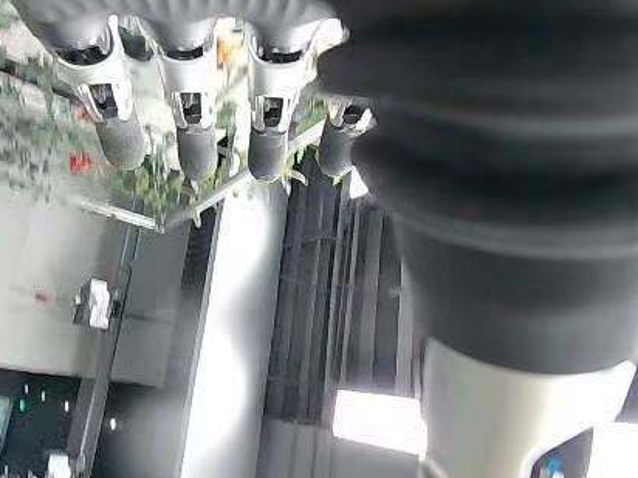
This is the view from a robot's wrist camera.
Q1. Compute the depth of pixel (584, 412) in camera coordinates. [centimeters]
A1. 7.7

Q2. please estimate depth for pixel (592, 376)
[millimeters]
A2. 73

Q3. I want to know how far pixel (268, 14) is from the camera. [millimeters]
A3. 84

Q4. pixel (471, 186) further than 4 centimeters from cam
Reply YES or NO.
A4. YES

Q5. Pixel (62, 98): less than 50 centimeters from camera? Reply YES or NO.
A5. NO

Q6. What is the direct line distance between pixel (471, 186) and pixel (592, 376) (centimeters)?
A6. 3.4

